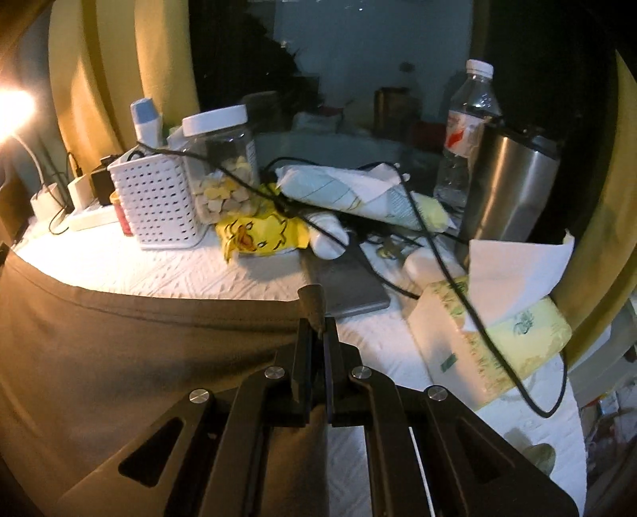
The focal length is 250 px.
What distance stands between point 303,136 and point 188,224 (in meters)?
0.329

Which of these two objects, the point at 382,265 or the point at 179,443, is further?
the point at 382,265

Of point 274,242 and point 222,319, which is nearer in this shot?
point 222,319

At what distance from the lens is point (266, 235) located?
221 millimetres

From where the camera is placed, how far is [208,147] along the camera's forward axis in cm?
18.5

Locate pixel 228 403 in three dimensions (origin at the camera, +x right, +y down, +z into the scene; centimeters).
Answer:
(-2.8, 4.7, 6.7)

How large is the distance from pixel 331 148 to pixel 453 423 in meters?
0.513

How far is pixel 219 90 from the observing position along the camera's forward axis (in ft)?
1.131

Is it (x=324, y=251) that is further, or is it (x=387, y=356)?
(x=324, y=251)

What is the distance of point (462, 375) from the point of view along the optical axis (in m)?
0.114

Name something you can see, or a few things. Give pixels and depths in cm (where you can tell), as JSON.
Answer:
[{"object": "water bottle", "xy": [466, 131]}, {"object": "tissue box", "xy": [493, 332], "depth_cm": 11.5}, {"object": "jar", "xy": [229, 146], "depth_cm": 19.2}, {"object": "steel tumbler", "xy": [513, 186], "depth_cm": 15.6}, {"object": "phone", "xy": [350, 286], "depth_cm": 20.7}, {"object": "garment", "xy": [139, 350]}]

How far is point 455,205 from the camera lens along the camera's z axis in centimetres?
25.1

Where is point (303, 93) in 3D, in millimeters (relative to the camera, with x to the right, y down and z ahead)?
(-24, -334, 412)

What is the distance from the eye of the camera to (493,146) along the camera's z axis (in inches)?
6.20

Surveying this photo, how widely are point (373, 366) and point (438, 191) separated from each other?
0.232 meters

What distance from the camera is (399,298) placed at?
7.96 inches

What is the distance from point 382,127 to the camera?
1.529ft

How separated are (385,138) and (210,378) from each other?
0.531 meters
